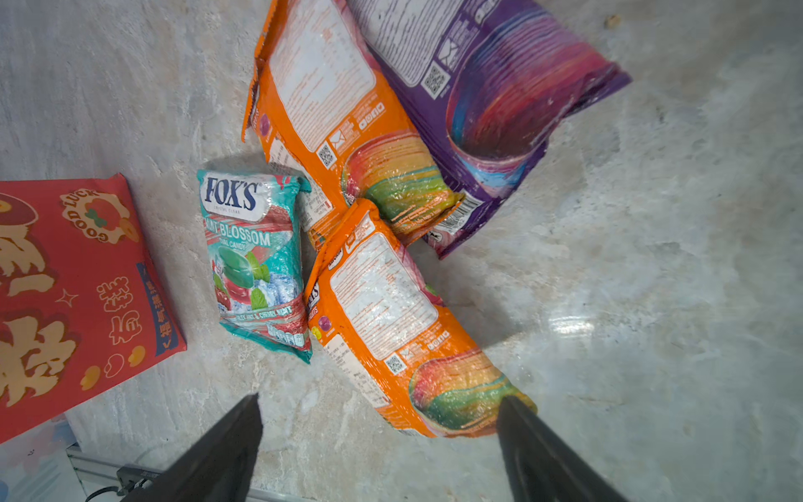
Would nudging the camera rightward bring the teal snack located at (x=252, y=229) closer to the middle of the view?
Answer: No.
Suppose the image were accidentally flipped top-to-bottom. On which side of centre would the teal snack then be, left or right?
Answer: Left.
